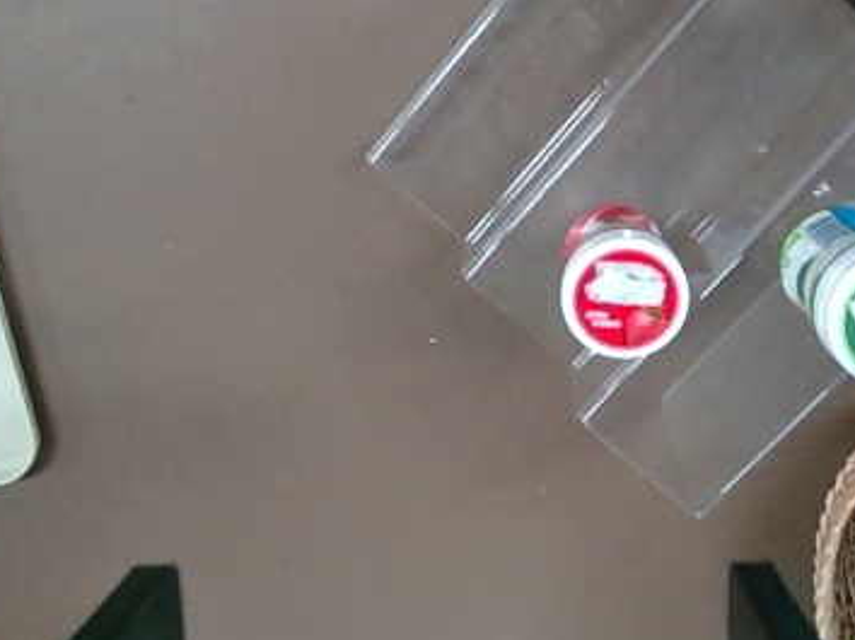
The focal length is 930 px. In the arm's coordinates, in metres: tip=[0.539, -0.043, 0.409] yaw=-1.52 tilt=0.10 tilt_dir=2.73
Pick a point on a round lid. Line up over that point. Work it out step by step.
Round lid: at (621, 278)
Spot straight below the gripper: (537, 187)
Error right in the picture ≈ 0.040 m
Error up in the picture ≈ -0.014 m
Picture right, in the arm's axes = (cos(yaw), sin(yaw)) = (cos(-1.52), sin(-1.52)) = (0.051, -0.999)
Picture up, in the arm's axes = (-sin(yaw), cos(yaw)) = (0.999, 0.051)
Move = error right × picture right + error up × picture up = 0.040 × (0.051, -0.999) + (-0.014) × (0.999, 0.051) = (-0.012, -0.041) m
Target = tip + move = (0.539, -0.043) + (-0.012, -0.041) = (0.527, -0.084) m
Length of the move = √((-0.012)² + (-0.041)²) = 0.043 m
Lined up before the move (within 0.02 m)? 0.043 ≥ 0.02, so no
